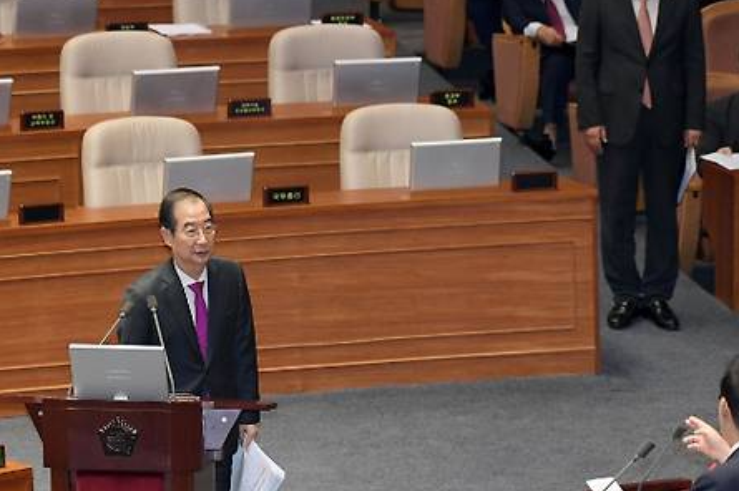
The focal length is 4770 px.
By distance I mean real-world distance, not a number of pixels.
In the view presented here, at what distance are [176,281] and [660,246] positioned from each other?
6.08 m

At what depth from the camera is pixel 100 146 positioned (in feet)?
56.4

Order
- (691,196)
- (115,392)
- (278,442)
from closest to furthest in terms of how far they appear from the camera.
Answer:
(115,392) → (278,442) → (691,196)

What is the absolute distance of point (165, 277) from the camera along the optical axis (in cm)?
1199

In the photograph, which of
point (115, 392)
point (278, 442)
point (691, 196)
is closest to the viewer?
point (115, 392)

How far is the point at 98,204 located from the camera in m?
17.1

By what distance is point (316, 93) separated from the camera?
20146mm

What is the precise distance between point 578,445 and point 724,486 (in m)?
6.19

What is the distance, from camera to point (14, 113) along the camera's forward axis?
20947 millimetres

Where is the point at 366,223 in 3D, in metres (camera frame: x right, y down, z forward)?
(-0.01, -0.08, 16.80)

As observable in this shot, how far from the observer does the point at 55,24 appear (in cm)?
2099

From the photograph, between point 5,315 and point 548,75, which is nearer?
point 5,315

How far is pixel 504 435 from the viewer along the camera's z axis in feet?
52.3

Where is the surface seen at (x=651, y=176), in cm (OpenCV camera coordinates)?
(105, -26, 1778)

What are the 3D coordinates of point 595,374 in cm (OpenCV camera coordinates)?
(81, 46, 1719)

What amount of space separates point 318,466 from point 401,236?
1.66m

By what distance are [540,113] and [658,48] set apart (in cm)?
582

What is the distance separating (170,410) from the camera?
424 inches

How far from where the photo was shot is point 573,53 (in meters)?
21.9

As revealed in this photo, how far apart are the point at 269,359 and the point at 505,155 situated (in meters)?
5.54

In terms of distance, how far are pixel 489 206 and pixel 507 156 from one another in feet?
17.0

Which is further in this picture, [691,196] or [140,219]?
[691,196]

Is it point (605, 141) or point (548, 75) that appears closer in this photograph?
point (605, 141)
